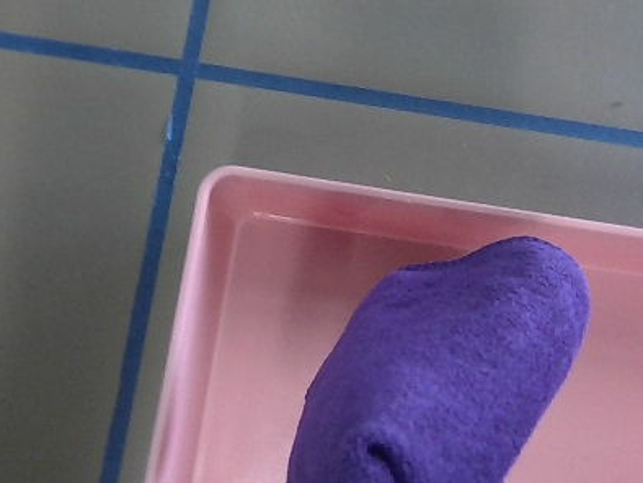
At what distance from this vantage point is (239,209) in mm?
415

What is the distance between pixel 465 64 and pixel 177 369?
0.823ft

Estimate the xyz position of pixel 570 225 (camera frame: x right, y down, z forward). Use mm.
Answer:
(115, -7, 346)

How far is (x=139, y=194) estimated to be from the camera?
0.439 meters

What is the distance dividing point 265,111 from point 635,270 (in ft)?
0.770

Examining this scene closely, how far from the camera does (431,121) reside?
0.448 m

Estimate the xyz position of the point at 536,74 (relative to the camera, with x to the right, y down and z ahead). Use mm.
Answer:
(131, -102, 452)

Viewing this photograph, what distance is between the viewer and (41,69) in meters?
0.441

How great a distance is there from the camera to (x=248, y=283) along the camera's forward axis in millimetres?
433

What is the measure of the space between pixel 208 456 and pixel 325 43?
247mm

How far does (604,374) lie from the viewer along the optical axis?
43.7 cm

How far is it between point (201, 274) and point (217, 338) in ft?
0.268

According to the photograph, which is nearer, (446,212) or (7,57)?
(446,212)

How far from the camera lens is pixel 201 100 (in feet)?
1.456

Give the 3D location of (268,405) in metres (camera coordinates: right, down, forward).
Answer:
(-0.029, 0.091, 0.429)

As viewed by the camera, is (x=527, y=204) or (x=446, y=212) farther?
(x=527, y=204)

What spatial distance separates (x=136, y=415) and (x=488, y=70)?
28.7 centimetres

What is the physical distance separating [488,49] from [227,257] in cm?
20.1

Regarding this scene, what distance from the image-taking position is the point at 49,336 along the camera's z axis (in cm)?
43.2

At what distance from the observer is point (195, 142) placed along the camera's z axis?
0.442 m
